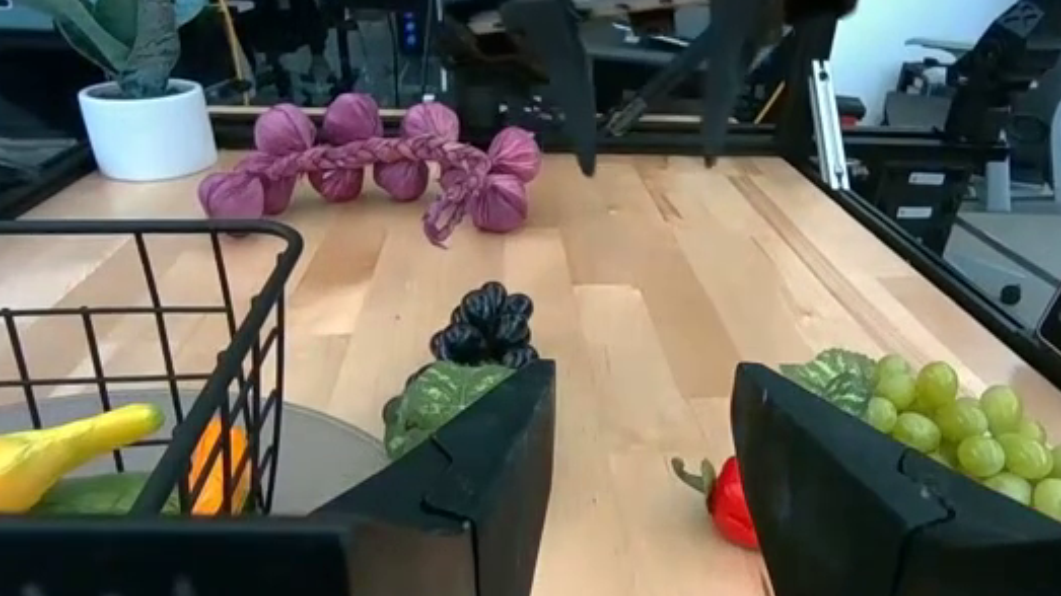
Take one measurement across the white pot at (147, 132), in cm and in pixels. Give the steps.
Actual size ≈ 7.8 cm
Edge pixels: (146, 99), (151, 178)
Apparent size = √((151 - 146)² + (178 - 99)²) = 79 px
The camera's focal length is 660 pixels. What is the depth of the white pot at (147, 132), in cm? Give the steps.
Distance = focal length × actual size / apparent size = 660 × 7.8 / 79 = 65.2 cm
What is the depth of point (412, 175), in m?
0.626
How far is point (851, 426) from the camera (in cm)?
7.9
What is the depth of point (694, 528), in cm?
30.1
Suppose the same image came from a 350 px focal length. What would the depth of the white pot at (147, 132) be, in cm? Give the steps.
Distance = focal length × actual size / apparent size = 350 × 7.8 / 79 = 34.6 cm
